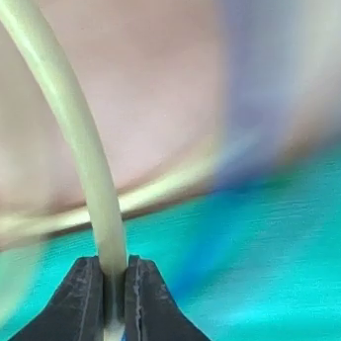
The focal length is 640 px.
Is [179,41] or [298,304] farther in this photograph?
[298,304]

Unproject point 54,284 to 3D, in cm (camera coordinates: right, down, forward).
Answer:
(-4.5, 4.4, 24.4)

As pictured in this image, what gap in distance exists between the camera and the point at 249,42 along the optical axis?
20.6 centimetres

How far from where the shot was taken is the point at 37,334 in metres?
0.093

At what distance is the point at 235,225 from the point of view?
0.811 feet

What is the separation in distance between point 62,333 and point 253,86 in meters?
0.139

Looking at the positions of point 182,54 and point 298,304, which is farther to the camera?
point 298,304

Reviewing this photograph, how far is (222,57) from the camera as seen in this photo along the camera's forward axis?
0.207m

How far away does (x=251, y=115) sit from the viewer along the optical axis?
22.0 cm

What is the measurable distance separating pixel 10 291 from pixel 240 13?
0.136m

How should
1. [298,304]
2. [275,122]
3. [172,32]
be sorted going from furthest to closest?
[298,304], [275,122], [172,32]

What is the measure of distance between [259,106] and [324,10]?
0.120ft

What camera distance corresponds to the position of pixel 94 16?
194 mm

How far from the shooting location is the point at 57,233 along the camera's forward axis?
23.8cm

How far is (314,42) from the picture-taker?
20.8cm

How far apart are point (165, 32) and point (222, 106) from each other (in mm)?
33

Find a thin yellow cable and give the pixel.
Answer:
(36, 49)

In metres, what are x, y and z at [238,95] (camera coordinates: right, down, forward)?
(0.022, -0.025, 0.215)
